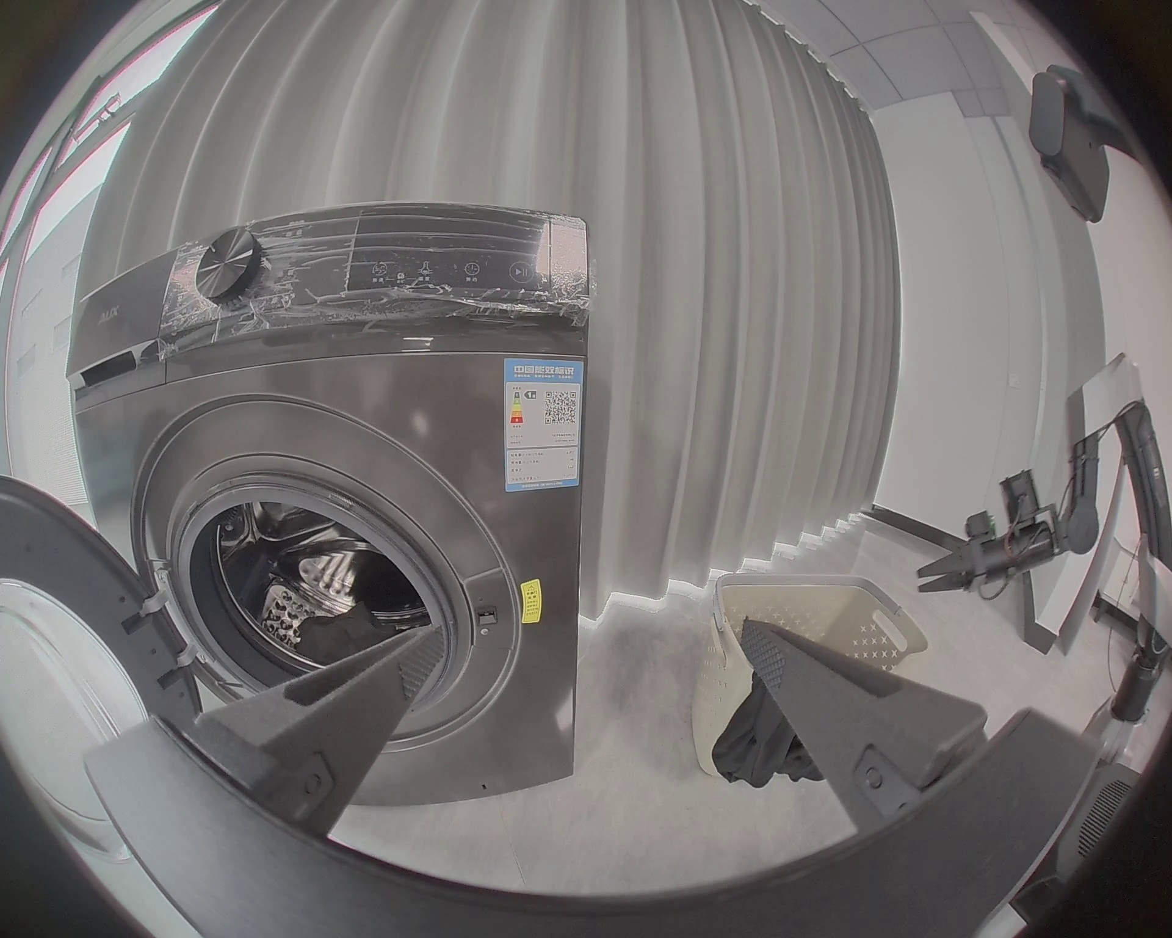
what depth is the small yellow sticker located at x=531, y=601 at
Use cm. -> Around 30.6 cm.
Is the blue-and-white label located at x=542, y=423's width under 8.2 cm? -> Yes.
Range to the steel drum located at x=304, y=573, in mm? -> Around 472 mm.
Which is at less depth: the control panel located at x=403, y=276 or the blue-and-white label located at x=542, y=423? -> The control panel.
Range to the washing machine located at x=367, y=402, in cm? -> Around 20.8 cm.
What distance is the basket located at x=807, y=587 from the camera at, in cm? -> Around 55.3 cm.
